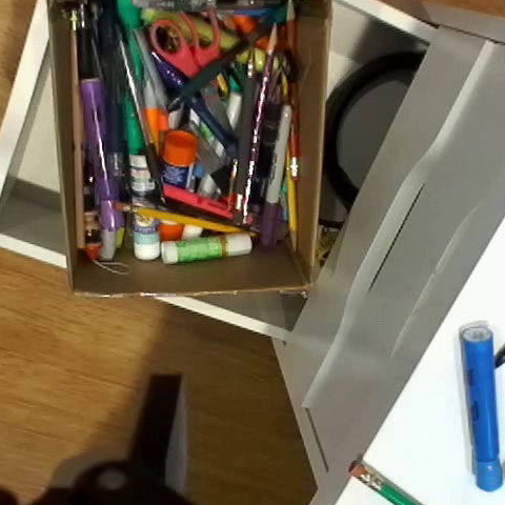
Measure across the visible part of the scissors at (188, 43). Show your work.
Physical size ≈ 5.1 cm
Endpoints: (158, 52), (220, 34)
Size in the image = √((220 − 158)² + (52 − 34)²) = 65 px
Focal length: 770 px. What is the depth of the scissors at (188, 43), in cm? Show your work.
Distance from the camera = focal length × physical size ÷ size in the image = 770 × 5.1 ÷ 65 = 60.4 cm
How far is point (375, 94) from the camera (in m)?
0.78
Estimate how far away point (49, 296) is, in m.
1.21
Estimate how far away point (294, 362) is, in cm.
72.6
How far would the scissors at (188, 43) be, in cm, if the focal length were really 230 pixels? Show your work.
Distance from the camera = focal length × physical size ÷ size in the image = 230 × 5.1 ÷ 65 = 18.0 cm
